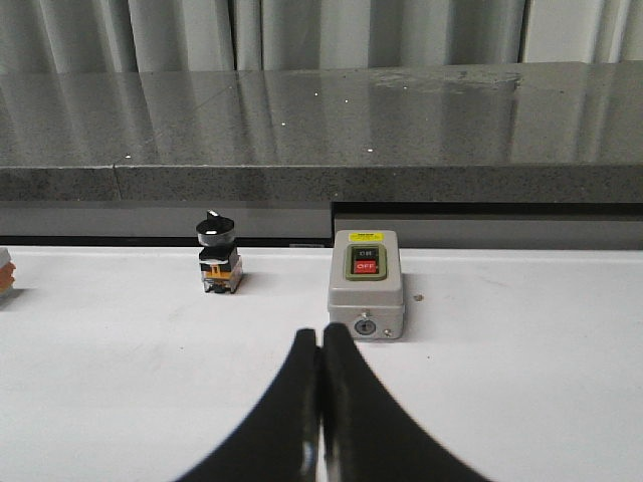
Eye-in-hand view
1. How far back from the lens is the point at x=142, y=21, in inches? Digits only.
41.3
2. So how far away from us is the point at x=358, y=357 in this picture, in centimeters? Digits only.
9.5
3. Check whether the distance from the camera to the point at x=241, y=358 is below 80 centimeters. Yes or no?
Yes.
